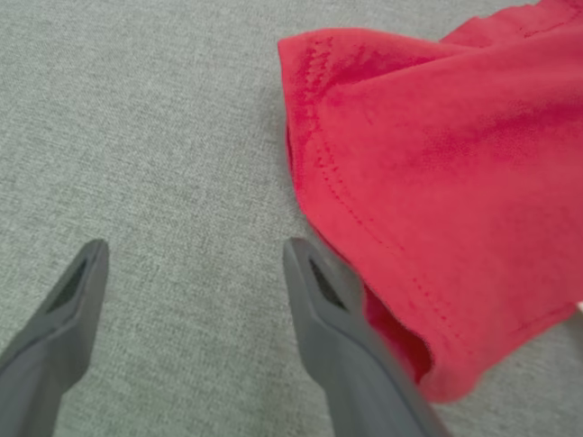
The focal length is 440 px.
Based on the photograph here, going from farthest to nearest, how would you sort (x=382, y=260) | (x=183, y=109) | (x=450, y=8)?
1. (x=450, y=8)
2. (x=183, y=109)
3. (x=382, y=260)

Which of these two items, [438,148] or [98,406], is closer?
[98,406]

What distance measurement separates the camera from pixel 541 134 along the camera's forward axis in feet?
0.529

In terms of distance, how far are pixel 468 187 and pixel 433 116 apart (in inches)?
0.95

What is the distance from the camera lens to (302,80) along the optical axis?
0.470ft

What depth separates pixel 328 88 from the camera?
149 mm

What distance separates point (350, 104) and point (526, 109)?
5.7cm

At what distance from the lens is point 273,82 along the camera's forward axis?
16.6cm

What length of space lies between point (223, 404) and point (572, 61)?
0.542 feet

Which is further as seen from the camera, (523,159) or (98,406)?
(523,159)

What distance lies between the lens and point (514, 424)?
0.123 m

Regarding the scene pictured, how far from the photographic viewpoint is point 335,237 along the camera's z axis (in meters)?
0.132

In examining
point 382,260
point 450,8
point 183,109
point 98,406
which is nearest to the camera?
point 98,406

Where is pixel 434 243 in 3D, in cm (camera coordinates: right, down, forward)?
(3.8, 0.7, 13.5)

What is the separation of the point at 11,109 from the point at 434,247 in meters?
0.144

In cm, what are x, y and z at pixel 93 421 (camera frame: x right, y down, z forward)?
(-4.8, 5.1, 10.2)

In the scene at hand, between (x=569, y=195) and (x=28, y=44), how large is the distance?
19.6 cm

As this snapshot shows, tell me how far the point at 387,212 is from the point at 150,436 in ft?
0.293

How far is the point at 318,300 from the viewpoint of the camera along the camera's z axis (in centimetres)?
8.5

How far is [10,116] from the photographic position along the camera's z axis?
0.136m

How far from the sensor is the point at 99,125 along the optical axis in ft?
0.462

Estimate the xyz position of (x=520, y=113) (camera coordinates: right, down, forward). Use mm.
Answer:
(71, -33, 158)

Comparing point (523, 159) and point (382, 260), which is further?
point (523, 159)
